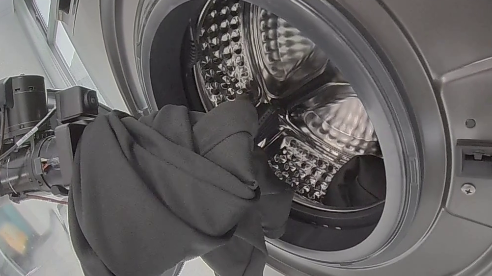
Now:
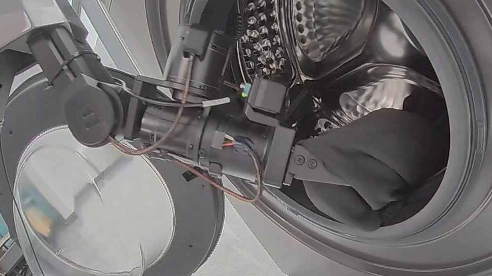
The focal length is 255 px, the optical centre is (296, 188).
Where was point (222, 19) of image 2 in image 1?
[175, 46]
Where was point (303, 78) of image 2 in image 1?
[269, 96]
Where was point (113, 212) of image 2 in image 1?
hidden
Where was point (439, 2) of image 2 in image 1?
[361, 35]
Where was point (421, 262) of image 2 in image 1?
out of view
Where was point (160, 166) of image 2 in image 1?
hidden
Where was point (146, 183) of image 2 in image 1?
hidden
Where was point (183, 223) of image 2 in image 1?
hidden
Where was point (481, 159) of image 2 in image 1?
[418, 190]
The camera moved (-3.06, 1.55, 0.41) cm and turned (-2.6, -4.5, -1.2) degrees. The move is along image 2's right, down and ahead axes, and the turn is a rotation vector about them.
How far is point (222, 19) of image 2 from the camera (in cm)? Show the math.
Match in image 1: (175, 46)
Lens distortion: too large to triangulate
Depth by eye ≈ 24.1 cm
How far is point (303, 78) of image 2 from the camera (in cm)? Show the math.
Match in image 1: (269, 96)
Lens distortion: too large to triangulate
Depth by eye ≈ 56.8 cm
